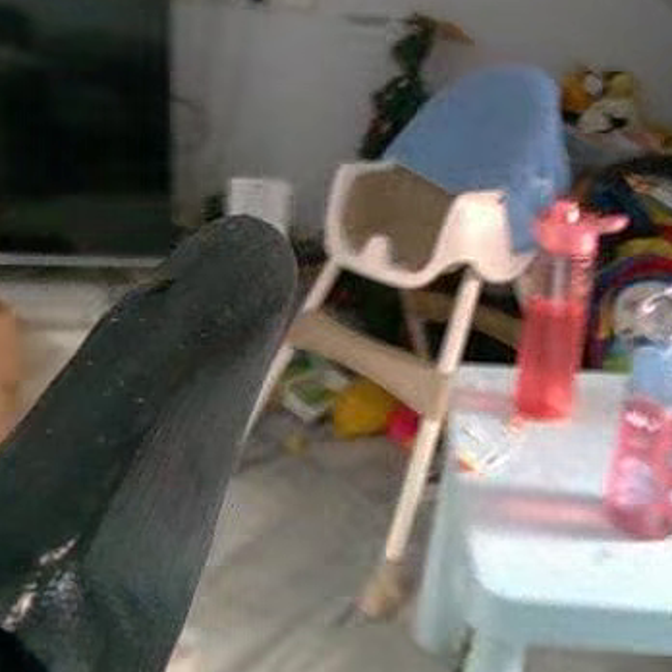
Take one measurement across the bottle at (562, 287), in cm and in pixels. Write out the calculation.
Physical span ≈ 25.6 cm
Edge pixels: (525, 413), (584, 213)
Apparent span = √((584 - 525)² + (413 - 213)²) = 209 px
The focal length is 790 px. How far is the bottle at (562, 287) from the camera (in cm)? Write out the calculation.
Depth = focal length × physical span / apparent span = 790 × 25.6 / 209 = 96.8 cm
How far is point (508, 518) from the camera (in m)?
0.76
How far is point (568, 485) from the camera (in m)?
0.82
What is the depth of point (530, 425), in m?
0.95
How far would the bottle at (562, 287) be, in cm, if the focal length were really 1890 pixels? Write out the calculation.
Depth = focal length × physical span / apparent span = 1890 × 25.6 / 209 = 231.5 cm
